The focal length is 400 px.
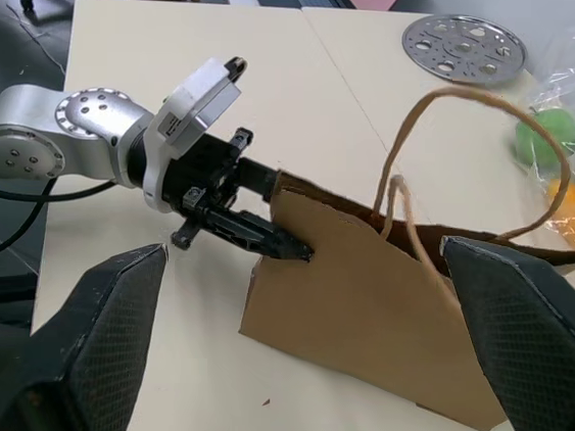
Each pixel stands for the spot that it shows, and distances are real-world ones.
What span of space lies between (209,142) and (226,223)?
6.3 centimetres

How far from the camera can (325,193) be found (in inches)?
8.99

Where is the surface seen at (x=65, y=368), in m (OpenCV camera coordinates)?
(-0.031, 0.021, 0.054)

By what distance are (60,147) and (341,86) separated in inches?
17.04

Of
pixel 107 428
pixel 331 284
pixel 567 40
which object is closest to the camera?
pixel 107 428

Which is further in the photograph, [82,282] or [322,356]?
[322,356]

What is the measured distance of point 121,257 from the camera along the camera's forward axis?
0.087m

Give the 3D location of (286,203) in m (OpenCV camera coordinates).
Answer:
(-0.001, -0.006, 0.226)

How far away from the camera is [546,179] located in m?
0.516

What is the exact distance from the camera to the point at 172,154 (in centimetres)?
24.4

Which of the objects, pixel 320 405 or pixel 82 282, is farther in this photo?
pixel 320 405

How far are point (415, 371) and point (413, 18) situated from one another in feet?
2.454

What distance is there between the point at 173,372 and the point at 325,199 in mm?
183

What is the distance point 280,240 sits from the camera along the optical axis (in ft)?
0.776

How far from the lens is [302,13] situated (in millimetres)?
729

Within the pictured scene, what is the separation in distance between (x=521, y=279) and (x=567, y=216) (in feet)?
1.605

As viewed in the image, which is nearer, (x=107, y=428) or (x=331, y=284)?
(x=107, y=428)

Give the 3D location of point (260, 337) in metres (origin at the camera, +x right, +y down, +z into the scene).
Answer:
(-0.021, 0.097, 0.321)

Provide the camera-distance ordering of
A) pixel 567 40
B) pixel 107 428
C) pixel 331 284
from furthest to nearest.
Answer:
pixel 567 40 → pixel 331 284 → pixel 107 428

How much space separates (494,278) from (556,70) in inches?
24.49

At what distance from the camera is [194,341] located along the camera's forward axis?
320 millimetres

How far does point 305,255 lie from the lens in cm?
24.3

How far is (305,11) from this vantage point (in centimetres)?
73.5
